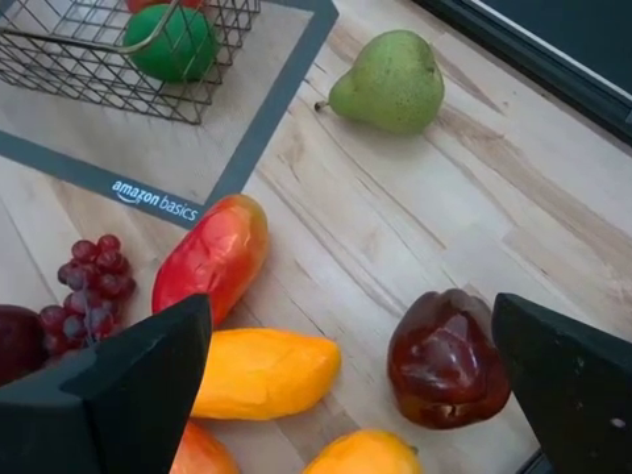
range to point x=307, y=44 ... 44.1 centimetres
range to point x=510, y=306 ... 9.9 centimetres
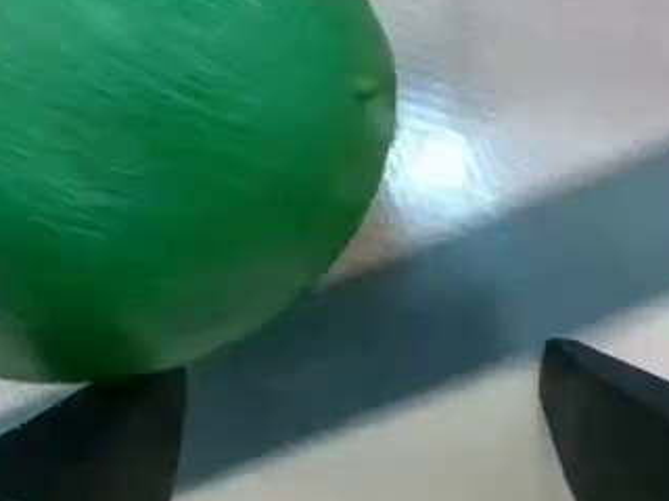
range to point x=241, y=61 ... 6.5 centimetres
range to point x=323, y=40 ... 7.1 centimetres
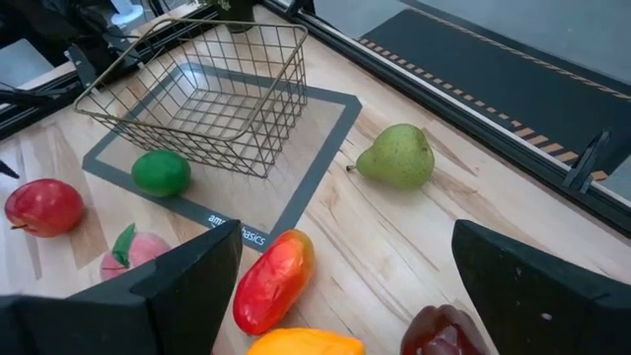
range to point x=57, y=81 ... 68.5 centimetres
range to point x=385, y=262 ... 37.0 centimetres
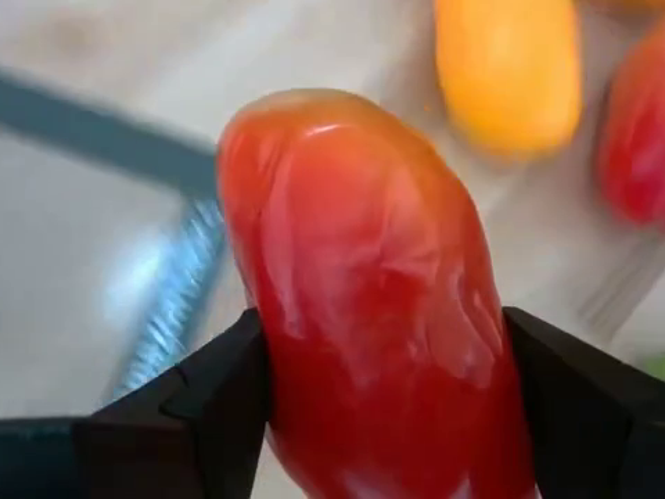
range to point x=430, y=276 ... 8.4 centimetres
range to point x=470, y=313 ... 8.5 centimetres
